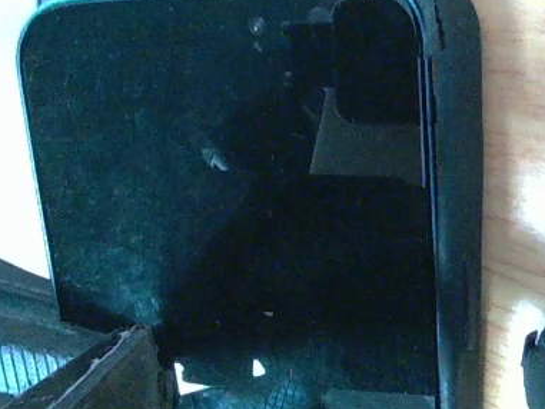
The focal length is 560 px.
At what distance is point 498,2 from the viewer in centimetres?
8.6

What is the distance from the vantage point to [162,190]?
0.326 ft

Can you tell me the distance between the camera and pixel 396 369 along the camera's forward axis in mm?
95

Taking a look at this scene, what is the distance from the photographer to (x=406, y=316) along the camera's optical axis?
0.091 meters

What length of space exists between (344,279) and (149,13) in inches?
2.10

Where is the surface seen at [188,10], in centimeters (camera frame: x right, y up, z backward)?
(-1.3, 3.1, -8.8)

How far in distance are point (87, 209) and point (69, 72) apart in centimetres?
2.4

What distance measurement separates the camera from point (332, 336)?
97 mm

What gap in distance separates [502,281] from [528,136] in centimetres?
2.6

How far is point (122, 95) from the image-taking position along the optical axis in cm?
9.6

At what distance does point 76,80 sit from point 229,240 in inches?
1.49

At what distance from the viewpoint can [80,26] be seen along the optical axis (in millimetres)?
95

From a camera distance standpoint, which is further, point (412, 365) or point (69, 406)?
point (412, 365)

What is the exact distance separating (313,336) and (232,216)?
2.5 centimetres

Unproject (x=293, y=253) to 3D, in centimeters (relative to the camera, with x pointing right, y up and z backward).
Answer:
(0.4, -0.8, -9.5)

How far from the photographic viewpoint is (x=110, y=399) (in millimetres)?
83

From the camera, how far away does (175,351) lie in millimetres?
109

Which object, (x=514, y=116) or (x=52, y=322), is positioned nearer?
(x=514, y=116)

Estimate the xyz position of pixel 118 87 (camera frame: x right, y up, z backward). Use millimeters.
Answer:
(-26, 20, -96)
